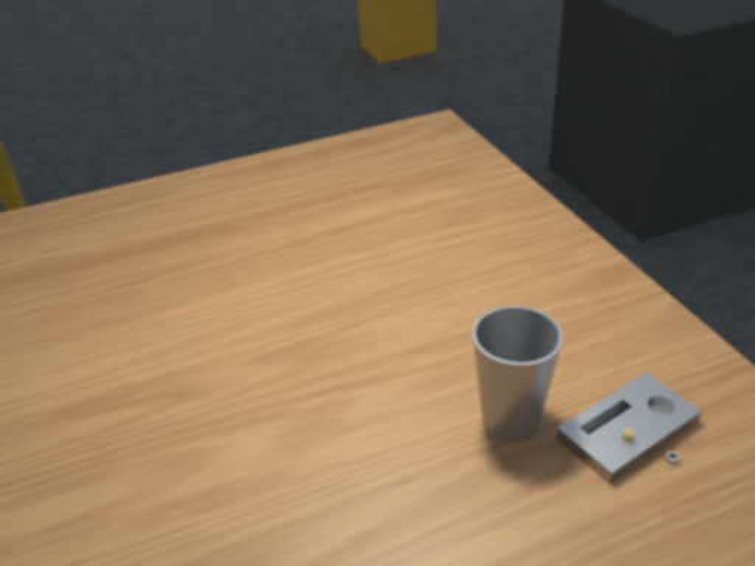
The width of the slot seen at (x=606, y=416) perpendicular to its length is 0.4 inches.
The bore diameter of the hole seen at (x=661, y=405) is 0.9 inches.
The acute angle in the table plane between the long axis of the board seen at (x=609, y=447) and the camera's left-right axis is 34 degrees.
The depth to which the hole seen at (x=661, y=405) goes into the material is 0.3 inches.
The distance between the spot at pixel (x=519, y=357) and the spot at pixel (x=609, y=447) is 4.1 inches.
